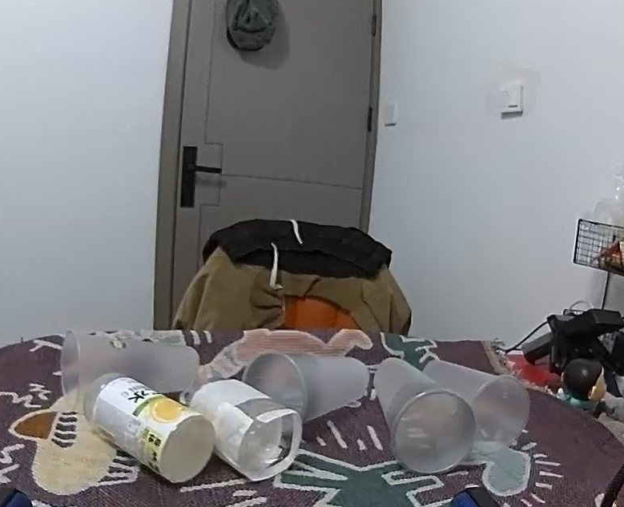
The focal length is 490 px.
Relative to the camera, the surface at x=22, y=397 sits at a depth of 0.48 m.
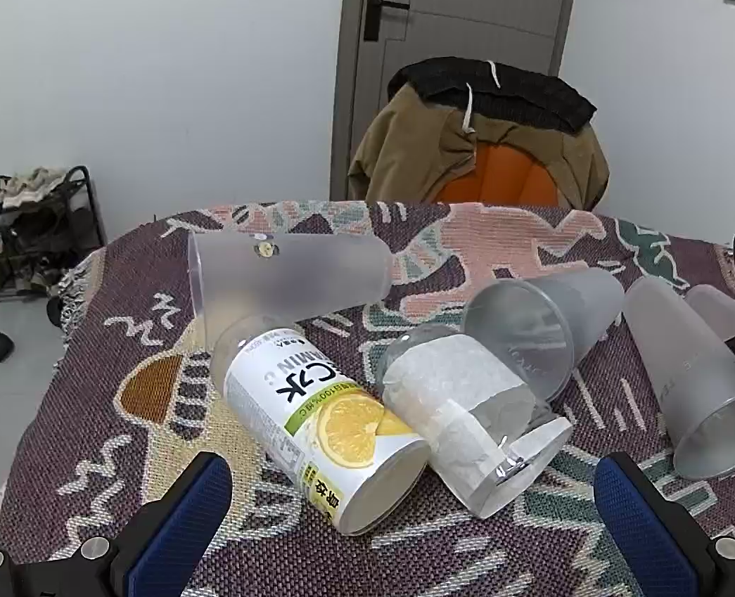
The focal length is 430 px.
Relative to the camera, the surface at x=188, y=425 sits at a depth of 0.26 m.
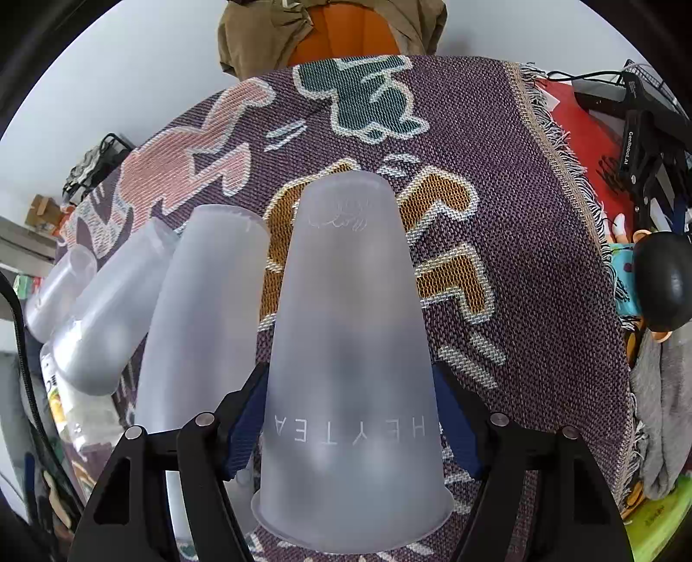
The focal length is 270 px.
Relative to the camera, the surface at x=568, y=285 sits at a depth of 0.13 m.
